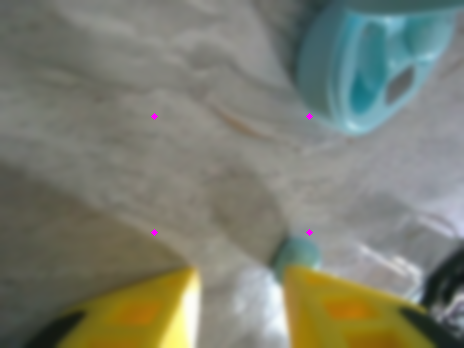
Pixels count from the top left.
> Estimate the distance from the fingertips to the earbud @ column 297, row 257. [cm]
around 2.7 centimeters
